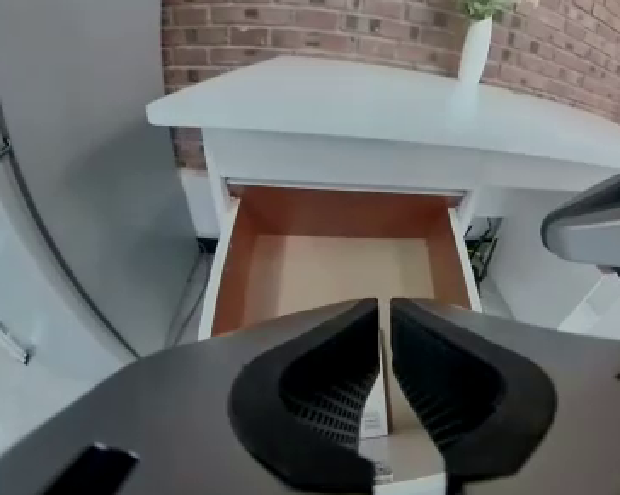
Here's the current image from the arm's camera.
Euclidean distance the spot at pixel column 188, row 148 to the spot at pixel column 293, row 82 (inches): 27
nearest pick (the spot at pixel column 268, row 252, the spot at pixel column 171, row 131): spot at pixel column 268, row 252
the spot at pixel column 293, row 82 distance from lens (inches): 12
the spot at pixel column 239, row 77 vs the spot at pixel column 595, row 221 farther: spot at pixel column 239, row 77
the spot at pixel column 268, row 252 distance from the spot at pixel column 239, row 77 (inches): 10
